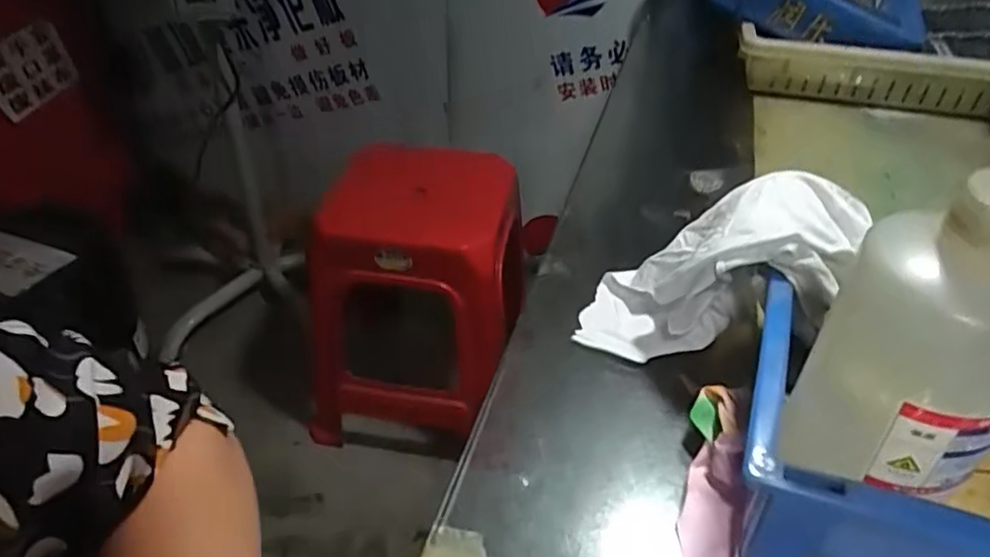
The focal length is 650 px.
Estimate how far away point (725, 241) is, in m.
0.365
